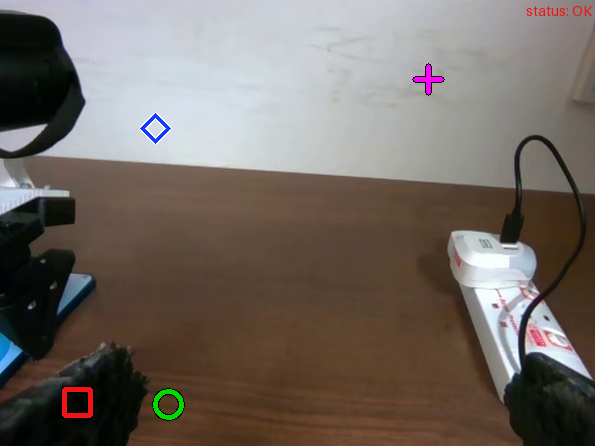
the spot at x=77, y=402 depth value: 0.077 m
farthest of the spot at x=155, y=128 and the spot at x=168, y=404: the spot at x=155, y=128
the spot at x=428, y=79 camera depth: 0.545 m
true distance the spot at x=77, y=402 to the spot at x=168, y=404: 0.224 m
